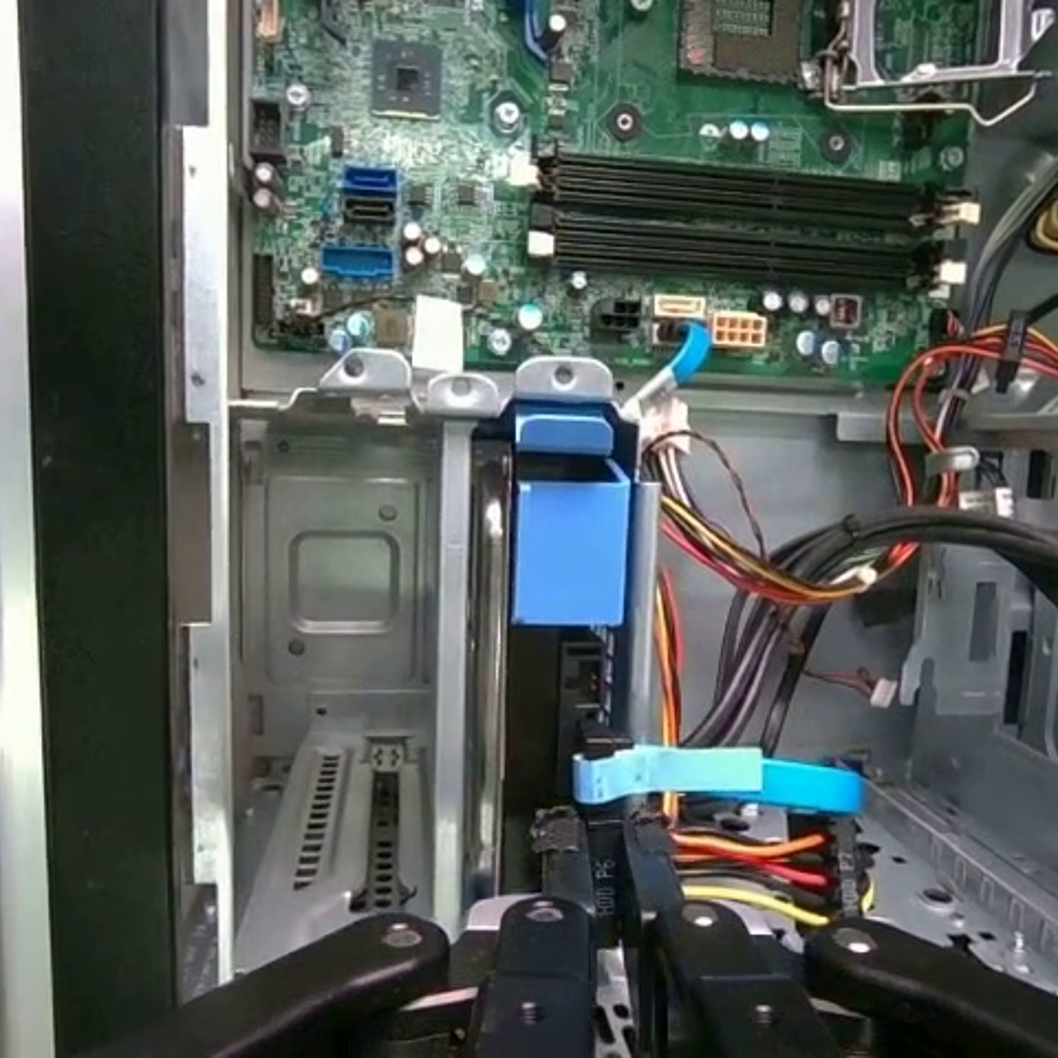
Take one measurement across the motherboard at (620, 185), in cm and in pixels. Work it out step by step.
Physical size ≈ 23.5 cm
Edges: (248, 175), (957, 195)
Size in pixels = √((957 − 248)² + (195 − 175)²) = 709 px
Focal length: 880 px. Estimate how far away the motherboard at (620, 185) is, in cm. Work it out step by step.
Depth = focal length × physical size ÷ size in pixels = 880 × 23.5 ÷ 709 = 29.2 cm
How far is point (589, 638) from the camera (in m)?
0.164
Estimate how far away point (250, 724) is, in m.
0.302
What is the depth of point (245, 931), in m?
0.184
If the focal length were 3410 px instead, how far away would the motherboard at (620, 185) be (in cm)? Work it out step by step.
Depth = focal length × physical size ÷ size in pixels = 3410 × 23.5 ÷ 709 = 113.0 cm
